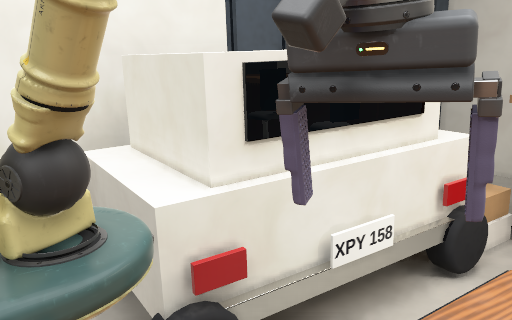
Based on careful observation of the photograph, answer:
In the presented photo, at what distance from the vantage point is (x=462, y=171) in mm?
2462

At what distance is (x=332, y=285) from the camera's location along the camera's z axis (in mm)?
1960

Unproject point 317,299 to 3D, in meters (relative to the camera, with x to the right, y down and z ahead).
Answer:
(0.329, 0.746, 2.336)

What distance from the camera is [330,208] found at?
6.339 ft

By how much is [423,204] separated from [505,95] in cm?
258.2

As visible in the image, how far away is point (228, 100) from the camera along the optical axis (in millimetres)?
1626

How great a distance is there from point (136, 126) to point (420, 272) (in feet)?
6.001

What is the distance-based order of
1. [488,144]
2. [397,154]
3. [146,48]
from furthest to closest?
[146,48] > [397,154] > [488,144]

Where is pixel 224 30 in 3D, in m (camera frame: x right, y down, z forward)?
(-0.224, -0.920, 3.104)

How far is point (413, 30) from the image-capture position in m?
0.246

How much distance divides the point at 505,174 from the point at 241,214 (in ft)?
12.071

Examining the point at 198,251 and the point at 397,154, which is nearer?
the point at 198,251

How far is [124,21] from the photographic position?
8.911 ft

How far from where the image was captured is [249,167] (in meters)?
1.736

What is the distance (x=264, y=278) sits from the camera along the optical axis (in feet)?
5.891

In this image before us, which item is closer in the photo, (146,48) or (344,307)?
(344,307)

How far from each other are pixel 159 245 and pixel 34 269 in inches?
37.69

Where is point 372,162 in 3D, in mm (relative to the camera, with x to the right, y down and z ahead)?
(541, 12, 2029)

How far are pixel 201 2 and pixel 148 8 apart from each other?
0.381 metres

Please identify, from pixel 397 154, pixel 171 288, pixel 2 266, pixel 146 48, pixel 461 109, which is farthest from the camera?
pixel 461 109

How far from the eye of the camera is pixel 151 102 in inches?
80.54

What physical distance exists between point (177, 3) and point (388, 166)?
5.753 feet

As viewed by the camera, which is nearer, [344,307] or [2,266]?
[2,266]
